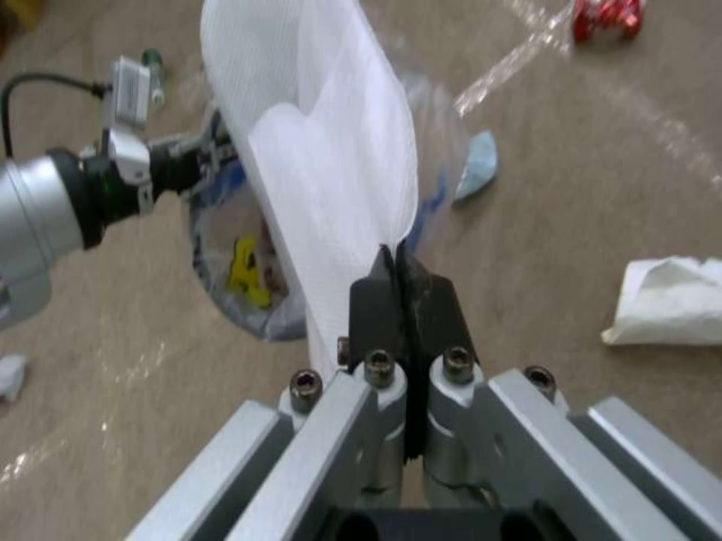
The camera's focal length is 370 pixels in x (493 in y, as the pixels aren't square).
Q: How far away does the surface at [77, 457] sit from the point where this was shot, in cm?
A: 73.5 cm.
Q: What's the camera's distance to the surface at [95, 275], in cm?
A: 90.9 cm.
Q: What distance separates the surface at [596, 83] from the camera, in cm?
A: 68.2 cm.
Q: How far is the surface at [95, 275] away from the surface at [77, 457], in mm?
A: 337 mm.
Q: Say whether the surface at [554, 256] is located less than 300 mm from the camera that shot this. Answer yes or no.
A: No.
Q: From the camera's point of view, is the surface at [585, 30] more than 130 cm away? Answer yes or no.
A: No.
